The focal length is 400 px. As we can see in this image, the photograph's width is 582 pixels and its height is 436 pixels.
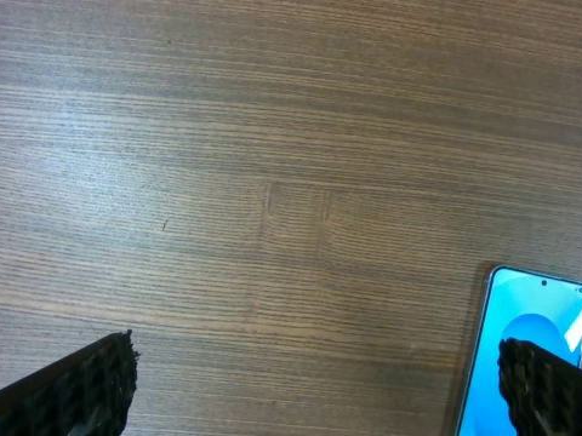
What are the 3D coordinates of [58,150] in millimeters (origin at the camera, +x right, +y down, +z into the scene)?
(-140, -41, 250)

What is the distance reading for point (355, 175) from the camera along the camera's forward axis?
0.246m

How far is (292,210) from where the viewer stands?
0.247 metres

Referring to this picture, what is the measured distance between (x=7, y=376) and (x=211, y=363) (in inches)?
4.73

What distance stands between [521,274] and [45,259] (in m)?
0.294

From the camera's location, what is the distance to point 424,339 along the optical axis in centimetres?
24.4

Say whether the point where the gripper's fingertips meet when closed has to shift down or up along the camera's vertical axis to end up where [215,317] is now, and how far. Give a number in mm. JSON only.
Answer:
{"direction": "down", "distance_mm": 27}

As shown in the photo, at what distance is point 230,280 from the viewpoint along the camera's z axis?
24.6 cm

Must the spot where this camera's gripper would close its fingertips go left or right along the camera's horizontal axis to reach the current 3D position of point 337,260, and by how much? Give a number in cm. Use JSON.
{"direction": "right", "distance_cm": 2.2}

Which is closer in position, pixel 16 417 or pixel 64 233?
pixel 16 417

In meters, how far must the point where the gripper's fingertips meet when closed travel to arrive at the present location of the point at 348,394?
0.170

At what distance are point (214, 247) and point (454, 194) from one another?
6.12 inches

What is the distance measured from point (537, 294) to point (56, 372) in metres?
0.256

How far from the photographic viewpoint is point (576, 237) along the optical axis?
243 mm

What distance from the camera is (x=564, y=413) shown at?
0.232ft

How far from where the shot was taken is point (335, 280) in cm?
24.5

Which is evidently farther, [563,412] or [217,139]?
[217,139]

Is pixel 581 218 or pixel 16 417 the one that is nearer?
pixel 16 417

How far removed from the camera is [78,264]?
0.815ft

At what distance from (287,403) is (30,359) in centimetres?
15.7

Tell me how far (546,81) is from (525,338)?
16.8 cm

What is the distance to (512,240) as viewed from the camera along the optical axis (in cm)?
24.3

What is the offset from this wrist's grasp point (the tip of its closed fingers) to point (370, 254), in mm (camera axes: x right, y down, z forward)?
(43, -11, 150)

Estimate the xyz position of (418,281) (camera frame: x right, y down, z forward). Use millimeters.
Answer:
(82, 41, 244)

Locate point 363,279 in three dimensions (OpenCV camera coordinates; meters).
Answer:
(0.046, 0.039, 0.245)
